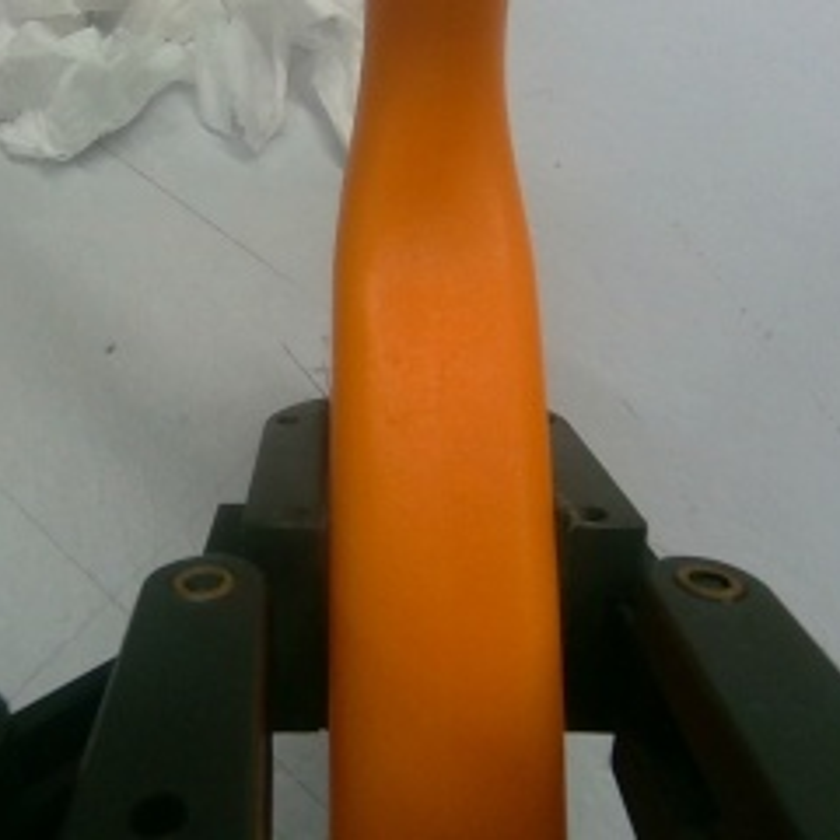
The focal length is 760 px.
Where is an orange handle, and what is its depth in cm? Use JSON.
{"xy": [449, 715], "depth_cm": 7.0}
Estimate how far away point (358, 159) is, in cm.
9.0
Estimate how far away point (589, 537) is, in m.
0.08
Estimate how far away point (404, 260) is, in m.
0.08
